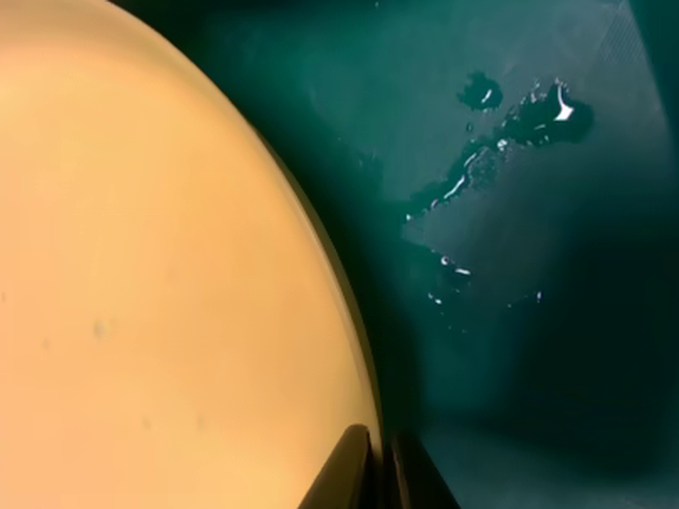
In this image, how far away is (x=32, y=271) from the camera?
145 millimetres

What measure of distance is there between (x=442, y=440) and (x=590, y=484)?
0.029 metres

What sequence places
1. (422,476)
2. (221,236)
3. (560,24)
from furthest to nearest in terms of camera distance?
(221,236) → (560,24) → (422,476)

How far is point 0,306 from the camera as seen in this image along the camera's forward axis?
0.498 ft

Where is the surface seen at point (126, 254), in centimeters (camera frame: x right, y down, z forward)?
(-4.9, 0.0, 13.0)

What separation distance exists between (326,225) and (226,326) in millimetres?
31

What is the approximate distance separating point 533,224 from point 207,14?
0.277 ft

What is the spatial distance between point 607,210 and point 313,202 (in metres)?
0.058

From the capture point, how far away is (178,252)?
123mm

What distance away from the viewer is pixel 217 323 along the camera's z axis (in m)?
0.120

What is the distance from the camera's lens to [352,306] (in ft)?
0.362

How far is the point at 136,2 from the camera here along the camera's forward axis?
0.128 meters

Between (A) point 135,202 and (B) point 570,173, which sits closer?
(B) point 570,173

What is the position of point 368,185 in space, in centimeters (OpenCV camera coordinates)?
(0.6, -1.4, 11.1)

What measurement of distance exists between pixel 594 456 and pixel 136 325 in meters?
0.102

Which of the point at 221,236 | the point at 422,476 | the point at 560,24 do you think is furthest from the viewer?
the point at 221,236

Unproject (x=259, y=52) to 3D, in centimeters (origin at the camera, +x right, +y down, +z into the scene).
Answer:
(-1.7, -4.3, 11.9)

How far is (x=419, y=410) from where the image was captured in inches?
4.38

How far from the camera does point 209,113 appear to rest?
0.116 metres

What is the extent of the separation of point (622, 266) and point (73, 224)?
0.402 ft

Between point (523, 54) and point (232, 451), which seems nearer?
point (523, 54)

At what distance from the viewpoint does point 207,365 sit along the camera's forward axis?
0.403ft

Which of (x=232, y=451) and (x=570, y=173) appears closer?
(x=570, y=173)
